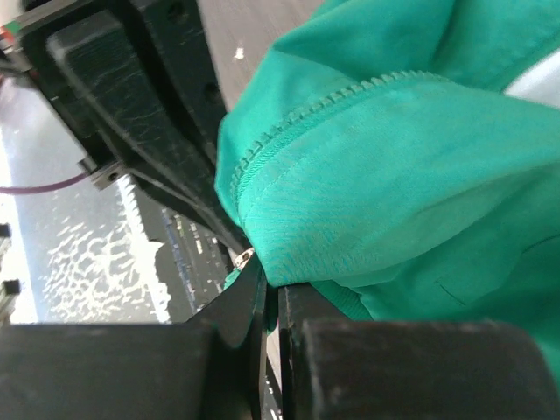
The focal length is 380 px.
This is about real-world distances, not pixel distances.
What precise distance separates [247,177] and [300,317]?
50 millimetres

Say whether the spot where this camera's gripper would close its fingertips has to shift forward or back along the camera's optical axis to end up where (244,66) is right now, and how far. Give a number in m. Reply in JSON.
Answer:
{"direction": "forward", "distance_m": 0.210}

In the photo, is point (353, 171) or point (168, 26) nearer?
point (353, 171)

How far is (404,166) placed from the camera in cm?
10.8

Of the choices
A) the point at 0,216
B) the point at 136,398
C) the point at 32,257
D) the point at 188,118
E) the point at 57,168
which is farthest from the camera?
the point at 0,216

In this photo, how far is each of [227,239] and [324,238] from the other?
9.3 centimetres

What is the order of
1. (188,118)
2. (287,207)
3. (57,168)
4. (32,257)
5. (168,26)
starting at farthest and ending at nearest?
(32,257) → (57,168) → (188,118) → (168,26) → (287,207)

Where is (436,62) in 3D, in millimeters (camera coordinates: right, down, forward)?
(84, -79, 203)

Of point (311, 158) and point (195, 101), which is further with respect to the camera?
point (195, 101)

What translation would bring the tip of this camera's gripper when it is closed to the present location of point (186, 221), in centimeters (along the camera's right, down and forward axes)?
(-9.6, -0.7, 25.5)

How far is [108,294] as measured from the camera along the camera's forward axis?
0.495m

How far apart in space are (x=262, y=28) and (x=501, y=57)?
219mm

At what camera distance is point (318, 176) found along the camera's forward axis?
10.7cm

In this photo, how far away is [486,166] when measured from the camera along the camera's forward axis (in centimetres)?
11.2

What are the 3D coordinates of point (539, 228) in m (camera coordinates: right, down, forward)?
(0.114, 0.008, 0.165)

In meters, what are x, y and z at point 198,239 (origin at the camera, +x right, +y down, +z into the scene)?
(-0.085, 0.030, 0.392)

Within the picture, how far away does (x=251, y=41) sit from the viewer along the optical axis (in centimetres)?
35.5

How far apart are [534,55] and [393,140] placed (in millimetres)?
132

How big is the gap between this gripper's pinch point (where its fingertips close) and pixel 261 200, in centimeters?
4.5

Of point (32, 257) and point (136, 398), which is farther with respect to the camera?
point (32, 257)

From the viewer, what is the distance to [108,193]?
0.499 m

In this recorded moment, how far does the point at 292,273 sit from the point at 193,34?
9.5 centimetres

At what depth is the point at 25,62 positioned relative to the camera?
4.92 inches

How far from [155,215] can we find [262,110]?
1.123ft

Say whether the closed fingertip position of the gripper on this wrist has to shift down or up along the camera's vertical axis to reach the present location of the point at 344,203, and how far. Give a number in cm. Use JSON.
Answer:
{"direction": "up", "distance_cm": 2.2}

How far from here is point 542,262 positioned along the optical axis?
0.171m

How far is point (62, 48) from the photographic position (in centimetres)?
11.6
